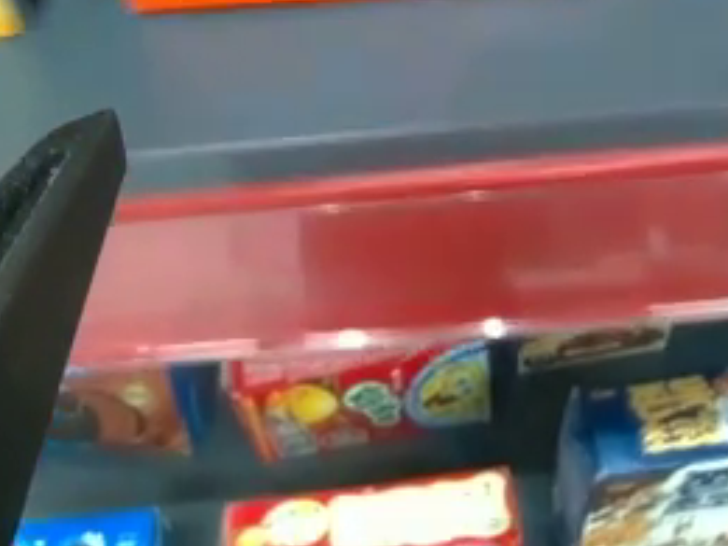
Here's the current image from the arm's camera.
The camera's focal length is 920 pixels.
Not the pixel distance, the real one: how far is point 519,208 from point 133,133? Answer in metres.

Approx. 0.083 m.

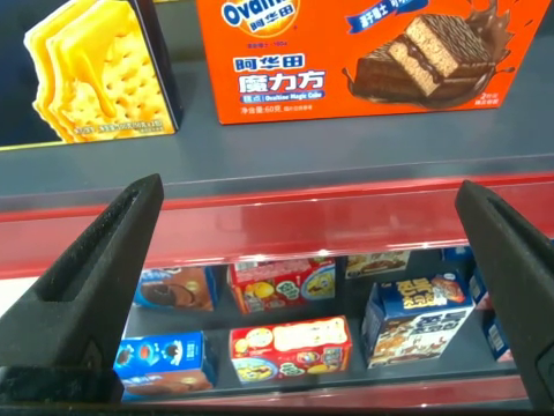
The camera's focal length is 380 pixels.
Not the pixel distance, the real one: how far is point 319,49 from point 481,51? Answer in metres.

Approx. 0.088 m.

